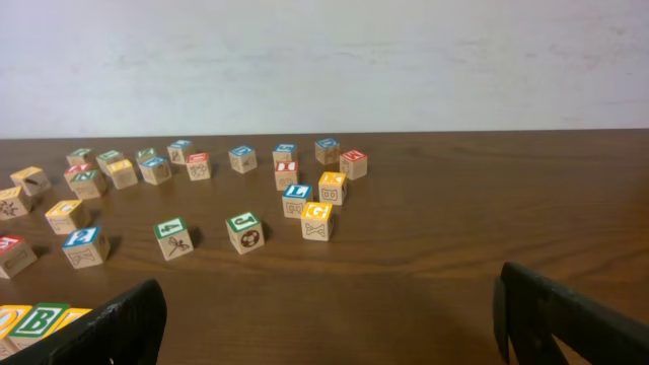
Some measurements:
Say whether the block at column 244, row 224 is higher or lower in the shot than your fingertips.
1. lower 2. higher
2.
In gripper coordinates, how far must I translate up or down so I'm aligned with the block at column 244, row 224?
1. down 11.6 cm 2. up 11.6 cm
1.
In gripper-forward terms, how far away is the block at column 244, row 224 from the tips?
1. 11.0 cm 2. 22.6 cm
2.
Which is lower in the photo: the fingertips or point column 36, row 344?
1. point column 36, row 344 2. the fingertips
1.
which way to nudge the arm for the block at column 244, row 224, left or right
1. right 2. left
2.
